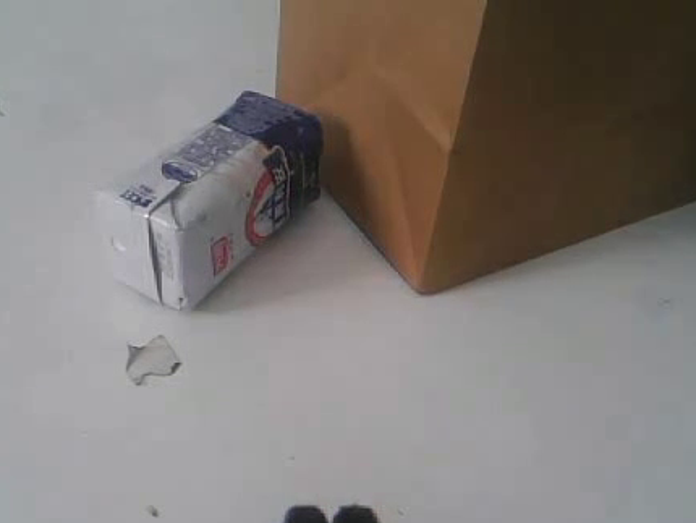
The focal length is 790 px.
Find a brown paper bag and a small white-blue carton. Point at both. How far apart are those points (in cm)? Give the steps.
Brown paper bag: pixel (564, 112), depth ≈ 30.4 cm
Small white-blue carton: pixel (207, 221), depth ≈ 30.6 cm
Offset in the image plane ≈ 14.2 cm
Depth offset = 30.6 − 30.4 = 0.2 cm
Distance = √(offset in the image plane² + depth offset²) = √(14.2² + 0.2²) = 14.2 cm
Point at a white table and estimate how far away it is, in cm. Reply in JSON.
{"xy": [581, 518], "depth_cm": 27.2}
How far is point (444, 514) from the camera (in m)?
0.27
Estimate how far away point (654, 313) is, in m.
0.35
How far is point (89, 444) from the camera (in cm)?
27.9
